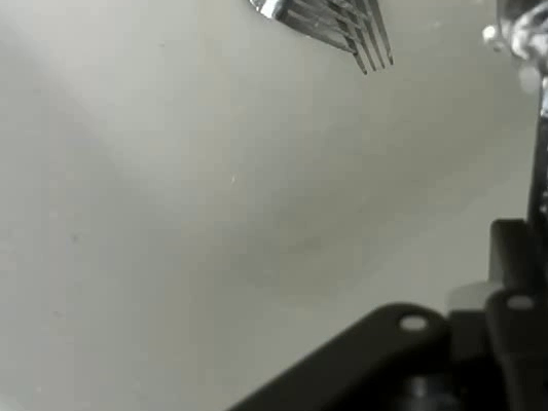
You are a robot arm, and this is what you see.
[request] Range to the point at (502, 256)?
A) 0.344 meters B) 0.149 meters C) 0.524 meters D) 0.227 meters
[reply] B
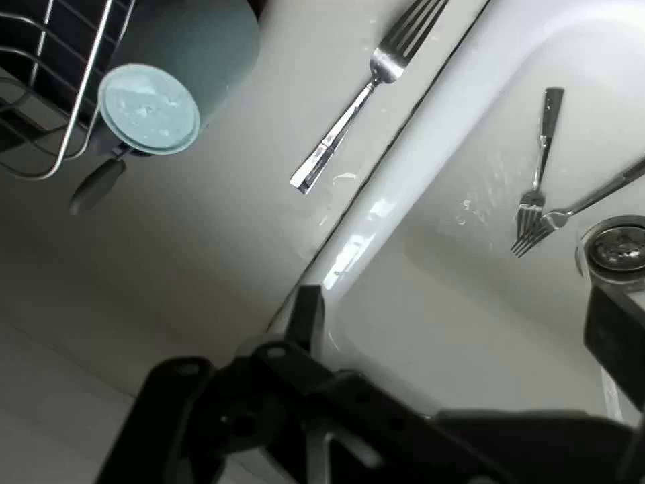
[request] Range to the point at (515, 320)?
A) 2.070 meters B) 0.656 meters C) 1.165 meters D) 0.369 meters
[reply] B
